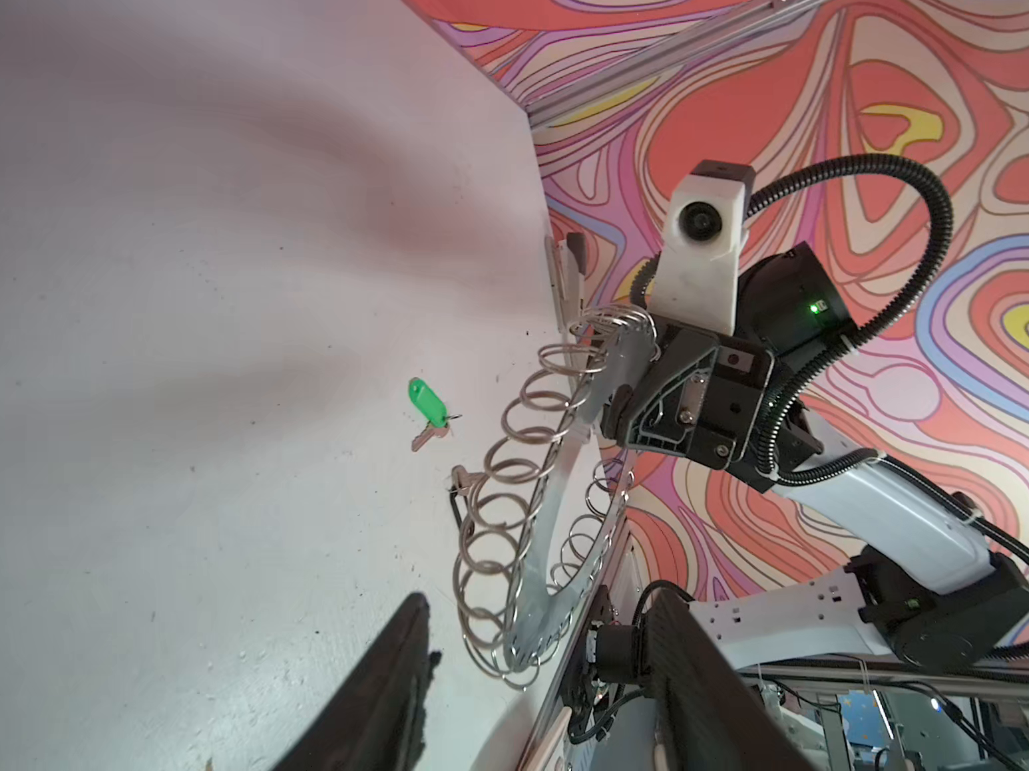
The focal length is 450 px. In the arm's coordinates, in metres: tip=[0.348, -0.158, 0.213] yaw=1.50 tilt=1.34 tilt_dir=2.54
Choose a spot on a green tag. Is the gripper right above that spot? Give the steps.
Green tag: pixel (424, 398)
Going straight down, the gripper lands at: (63, 630)
Offset right in the image ≈ 0.172 m
Offset up in the image ≈ 0.167 m
Image right, in the arm's axes = (cos(yaw), sin(yaw)) = (cos(1.50), sin(1.50)) = (0.071, 0.997)
Image up, in the arm's axes = (-sin(yaw), cos(yaw)) = (-0.997, 0.071)
Move = offset right · image right + offset up · image up = 0.172 · (0.071, 0.997) + 0.167 · (-0.997, 0.071) = (-0.154, 0.183) m
Target = tip + move = (0.348, -0.158) + (-0.154, 0.183) = (0.194, 0.025) m
Distance to move = √((-0.154)² + 0.183²) = 0.239 m
Lined up (within 0.02 m)? 0.239 ≥ 0.02, so no
